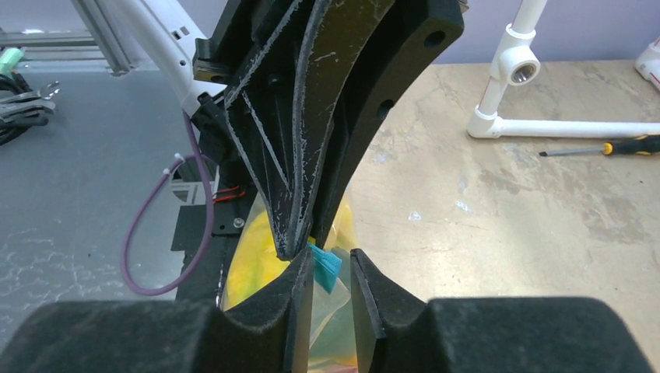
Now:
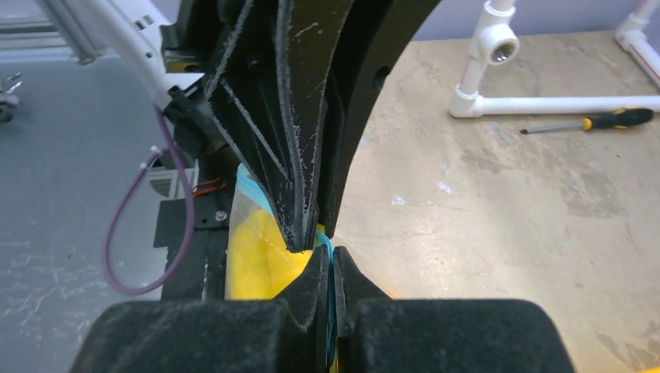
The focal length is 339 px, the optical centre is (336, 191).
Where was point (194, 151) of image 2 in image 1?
[218, 157]
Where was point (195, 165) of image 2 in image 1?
[216, 173]
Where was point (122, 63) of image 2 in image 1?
[153, 75]
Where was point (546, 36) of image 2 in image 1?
[565, 63]
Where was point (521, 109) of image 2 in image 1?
[540, 132]
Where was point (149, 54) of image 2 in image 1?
[182, 62]
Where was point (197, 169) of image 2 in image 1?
[217, 176]
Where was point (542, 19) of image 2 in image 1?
[560, 47]
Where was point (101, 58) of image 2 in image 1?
[134, 70]
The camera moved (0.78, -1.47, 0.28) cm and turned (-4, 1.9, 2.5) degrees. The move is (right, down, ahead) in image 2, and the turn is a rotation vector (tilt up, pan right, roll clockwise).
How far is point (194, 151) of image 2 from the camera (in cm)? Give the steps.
Match in image 1: (218, 157)
Lens distortion: small
With the camera's turn undone = (218, 157) rotated by (4, -1.9, -2.5) degrees = (202, 138)
Shift in y = 138 - 151 = -13 px
Pixels from centre = 138 - 191 = -53 px
Depth = (focal length * move down - pixels from centre * move ahead) / shift = (339 * (-1.47) - (-53) * 0.28) / (-13) = (-498.33 - (-14.84)) / (-13) = -483.49 / (-13) = 37.2 cm
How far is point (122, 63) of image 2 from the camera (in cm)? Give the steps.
Match in image 1: (153, 75)
Lens distortion: small
With the camera's turn undone = (153, 75) rotated by (4, -1.9, -2.5) degrees = (127, 54)
Shift in y = 54 - 63 = -9 px, too small to triangulate
Estimated depth ≈ 57.9 cm
